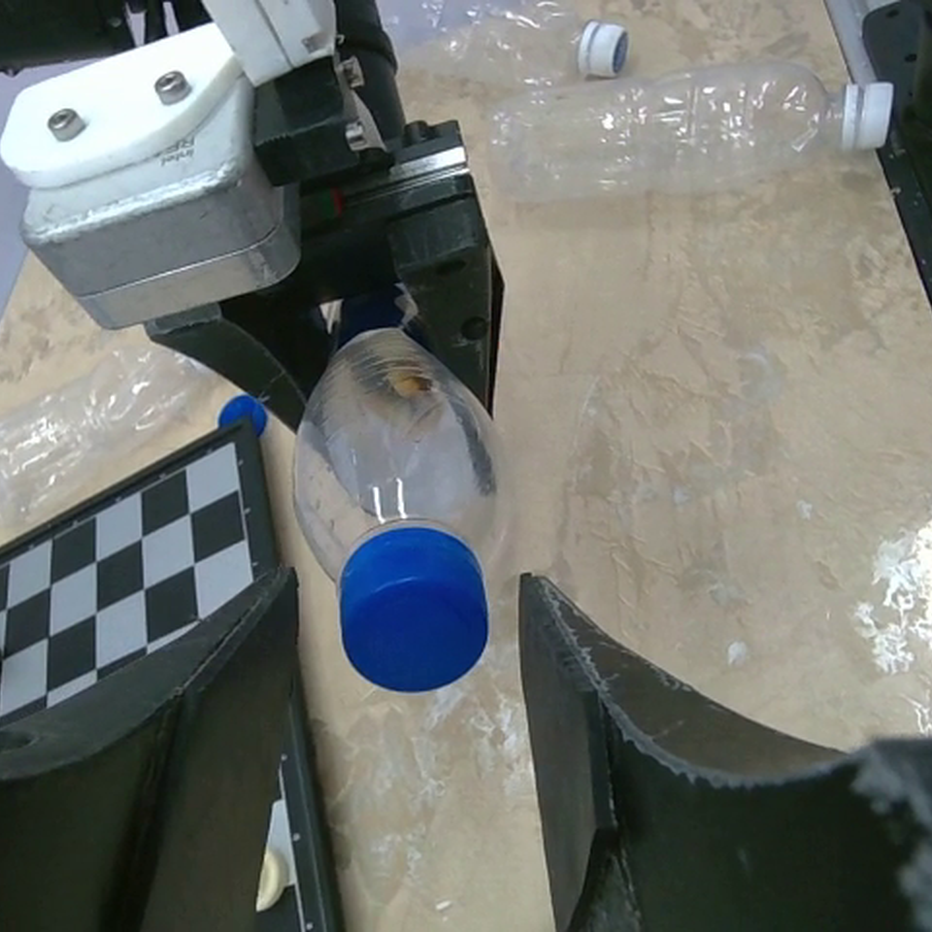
**Question:** How much is the width of the blue cap @ column 410, row 583? No need to be exact.
**Answer:** 1 inch

**Question:** Work out how long the bottle @ column 717, row 127 is. No need to be exact.
**Answer:** 8 inches

**Question:** In this image, is the bottle @ column 717, row 127 narrower than 3 inches?
**Answer:** yep

**Question:** Calculate the distance from the white cap @ column 604, row 39 to the blue cap @ column 410, row 583. No need to be exact.
**Answer:** 19 inches

**Question:** What's the distance to the white cap @ column 604, row 39 from the camera position? No need to be exact.
**Answer:** 19 inches

**Question:** Find the distance between the bottle @ column 717, row 127 and the camera. No need to be exact.
**Answer:** 16 inches

